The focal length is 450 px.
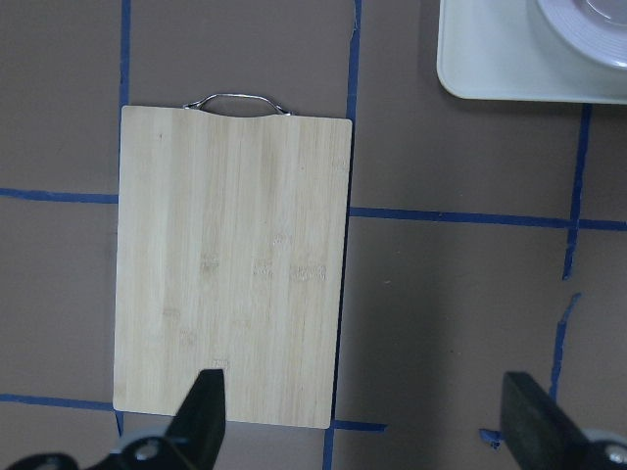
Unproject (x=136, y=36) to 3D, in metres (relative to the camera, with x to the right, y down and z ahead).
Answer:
(-0.190, -0.207, 0.474)

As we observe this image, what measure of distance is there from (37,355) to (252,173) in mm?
323

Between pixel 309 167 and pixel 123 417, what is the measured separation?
0.352 m

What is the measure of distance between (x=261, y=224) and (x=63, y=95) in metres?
0.253

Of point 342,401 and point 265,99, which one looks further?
point 342,401

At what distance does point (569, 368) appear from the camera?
485 mm

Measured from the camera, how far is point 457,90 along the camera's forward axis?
459mm

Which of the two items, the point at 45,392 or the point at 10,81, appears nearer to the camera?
the point at 10,81

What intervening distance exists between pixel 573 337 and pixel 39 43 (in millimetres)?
648

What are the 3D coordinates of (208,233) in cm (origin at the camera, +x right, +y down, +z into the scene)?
(-11.7, -0.1, 48.2)

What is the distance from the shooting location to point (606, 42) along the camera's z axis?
452 millimetres

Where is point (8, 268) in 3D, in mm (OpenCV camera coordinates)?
(-346, 39, 505)

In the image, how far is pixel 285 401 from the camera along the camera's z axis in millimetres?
497

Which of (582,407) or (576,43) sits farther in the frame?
(582,407)

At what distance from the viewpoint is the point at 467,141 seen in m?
0.469

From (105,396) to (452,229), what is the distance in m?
0.428

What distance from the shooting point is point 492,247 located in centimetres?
47.7

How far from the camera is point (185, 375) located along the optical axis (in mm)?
498

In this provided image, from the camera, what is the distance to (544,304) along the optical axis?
0.479m

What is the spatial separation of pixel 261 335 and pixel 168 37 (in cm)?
32.9

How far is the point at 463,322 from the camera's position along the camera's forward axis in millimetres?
486

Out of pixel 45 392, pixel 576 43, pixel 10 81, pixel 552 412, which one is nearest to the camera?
pixel 552 412

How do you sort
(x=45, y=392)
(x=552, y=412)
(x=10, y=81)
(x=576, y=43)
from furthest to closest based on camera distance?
(x=45, y=392), (x=10, y=81), (x=576, y=43), (x=552, y=412)
